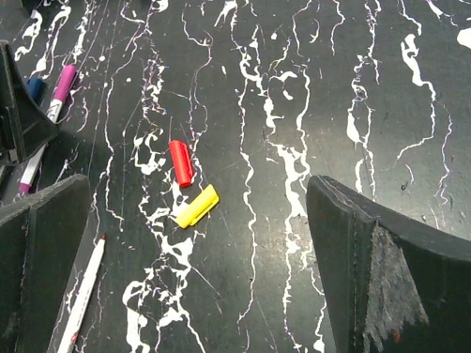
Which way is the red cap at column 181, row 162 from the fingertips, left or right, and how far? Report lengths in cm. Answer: left by 2.1 centimetres
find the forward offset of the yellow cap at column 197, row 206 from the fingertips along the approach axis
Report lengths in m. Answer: about 0.070 metres
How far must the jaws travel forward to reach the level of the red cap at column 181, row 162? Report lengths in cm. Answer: about 10.9 centimetres
